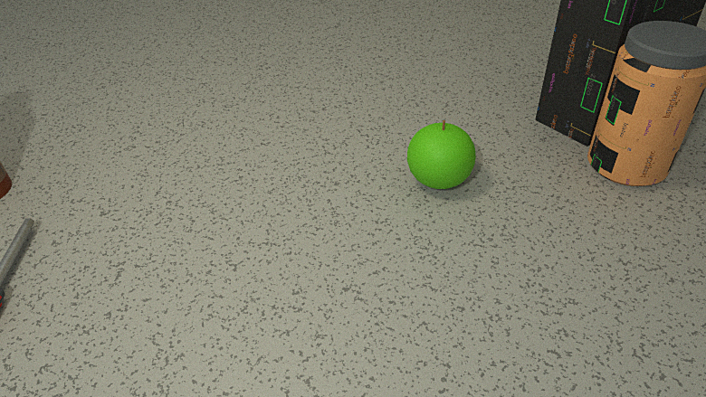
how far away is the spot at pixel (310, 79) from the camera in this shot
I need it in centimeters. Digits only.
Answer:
73.0
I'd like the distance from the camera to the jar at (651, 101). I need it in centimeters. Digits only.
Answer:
47.2
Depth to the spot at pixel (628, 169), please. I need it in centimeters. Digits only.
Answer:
52.0
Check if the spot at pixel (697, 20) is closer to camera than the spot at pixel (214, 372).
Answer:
No
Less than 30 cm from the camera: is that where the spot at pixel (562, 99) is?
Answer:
No
